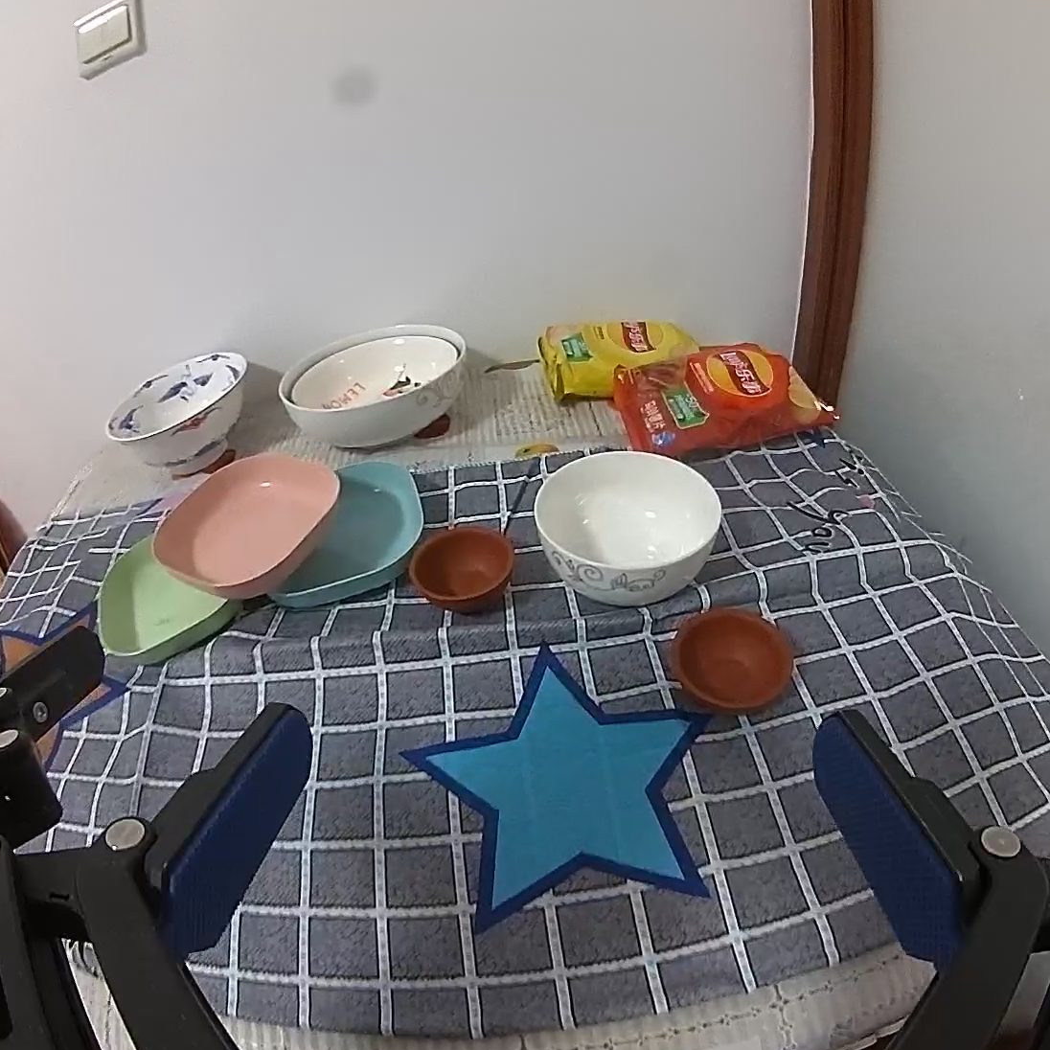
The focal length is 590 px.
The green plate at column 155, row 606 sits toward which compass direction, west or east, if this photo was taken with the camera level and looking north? west
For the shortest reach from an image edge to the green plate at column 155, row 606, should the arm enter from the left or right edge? left
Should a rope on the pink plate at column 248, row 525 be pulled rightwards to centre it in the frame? yes
